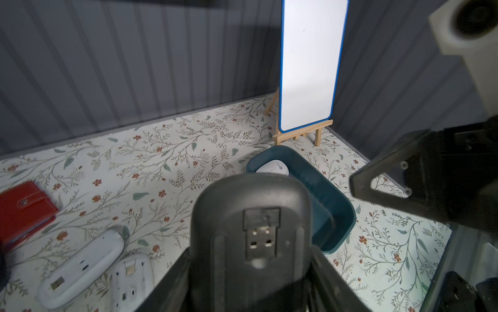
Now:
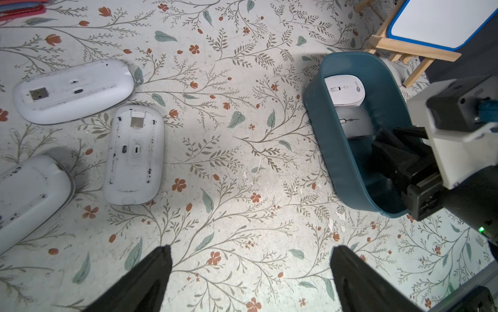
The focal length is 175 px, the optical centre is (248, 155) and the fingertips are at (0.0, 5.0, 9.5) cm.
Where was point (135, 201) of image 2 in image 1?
out of view
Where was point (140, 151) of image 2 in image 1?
[136, 292]
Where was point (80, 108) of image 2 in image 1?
[86, 279]
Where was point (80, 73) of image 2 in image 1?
[85, 253]
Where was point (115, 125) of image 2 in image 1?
[114, 280]
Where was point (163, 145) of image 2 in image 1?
[152, 277]
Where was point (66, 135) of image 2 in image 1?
[76, 306]
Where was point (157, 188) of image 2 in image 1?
out of view
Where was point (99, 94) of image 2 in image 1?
[100, 262]
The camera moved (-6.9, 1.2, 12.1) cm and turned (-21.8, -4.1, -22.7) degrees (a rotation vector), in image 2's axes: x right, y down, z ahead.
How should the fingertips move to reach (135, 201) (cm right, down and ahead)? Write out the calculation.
Same point in image 1: out of view, so can't triangulate
Depth ≈ 18.5 cm
Right of the camera ≈ -12.0 cm
Down from the camera ≈ 4.6 cm
From the fingertips = (right, down, depth) - fingertips = (-12.0, 4.6, 18.5) - (0.0, 5.0, 9.5) = (-12.0, -0.4, 9.0) cm
Between the fingers? no
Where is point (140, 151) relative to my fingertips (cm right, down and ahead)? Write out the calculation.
Same point in image 1: (136, 292)
Lens distortion: small, but non-square pixels can throw off triangulation
Depth ≈ 19.9 cm
Right of the camera = (x - centre x) * depth / focal length = (140 - 248) * 19.9 / 175 = -12.3 cm
Down from the camera = (y - centre y) * depth / focal length = (151 - 155) * 19.9 / 175 = -0.5 cm
From the fingertips = (right, down, depth) - fingertips = (-12.3, -0.5, 19.9) - (0.0, 5.0, 9.5) = (-12.3, -5.5, 10.4) cm
Between the fingers? no
